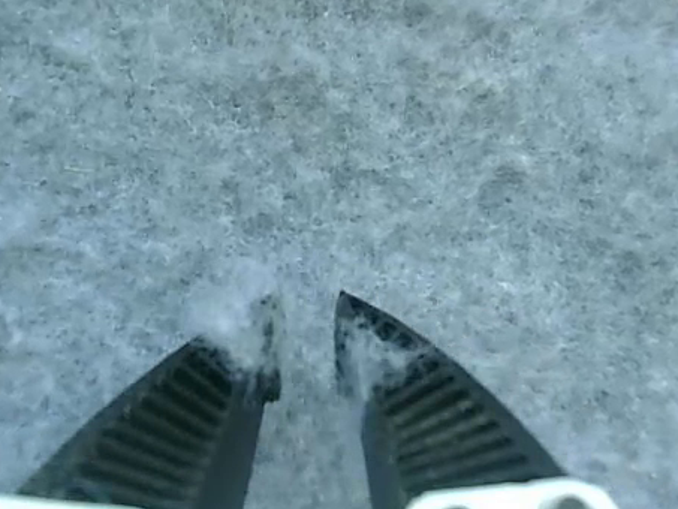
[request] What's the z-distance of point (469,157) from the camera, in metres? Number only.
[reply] 0.134
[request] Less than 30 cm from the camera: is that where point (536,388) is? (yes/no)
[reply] yes
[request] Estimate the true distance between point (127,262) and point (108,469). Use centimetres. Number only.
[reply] 5.7
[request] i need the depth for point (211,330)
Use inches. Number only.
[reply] 5.3
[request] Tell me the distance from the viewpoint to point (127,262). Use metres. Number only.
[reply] 0.135
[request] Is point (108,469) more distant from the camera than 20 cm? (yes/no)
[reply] no
